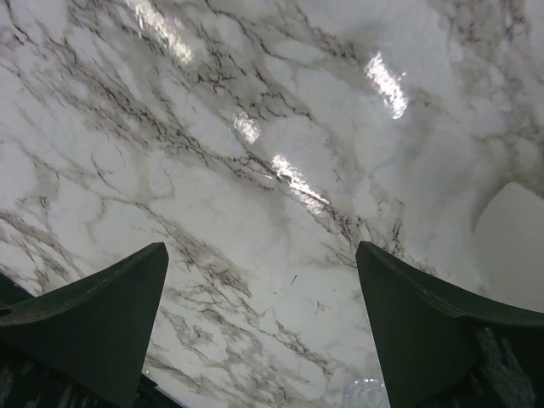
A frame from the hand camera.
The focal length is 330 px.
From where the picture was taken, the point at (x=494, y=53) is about 7.6 inches away.
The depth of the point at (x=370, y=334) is 13.0 inches.
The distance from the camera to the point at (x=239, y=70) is 8.5 inches.
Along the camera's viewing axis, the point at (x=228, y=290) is 12.6 inches out.
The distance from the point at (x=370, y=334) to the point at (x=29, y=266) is 13.9 inches.
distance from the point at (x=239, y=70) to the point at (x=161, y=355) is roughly 13.2 inches
